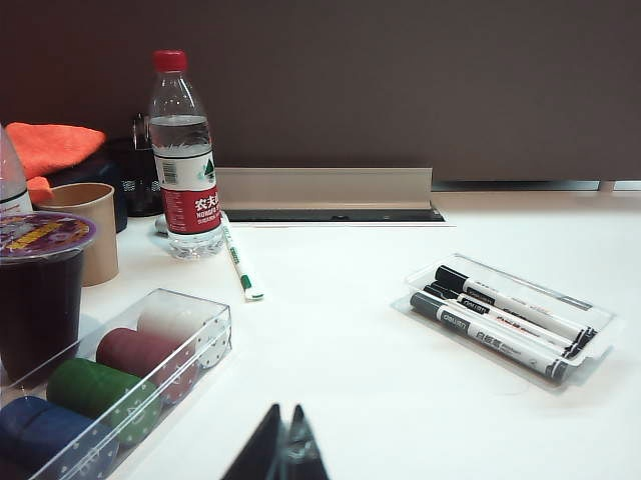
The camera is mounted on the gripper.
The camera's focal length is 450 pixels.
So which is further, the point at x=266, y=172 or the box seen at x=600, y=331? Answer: the point at x=266, y=172
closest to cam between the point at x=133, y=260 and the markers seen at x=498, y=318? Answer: the markers seen at x=498, y=318
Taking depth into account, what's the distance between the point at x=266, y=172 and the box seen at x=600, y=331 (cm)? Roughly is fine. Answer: 49 cm
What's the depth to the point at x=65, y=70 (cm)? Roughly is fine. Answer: 66 cm
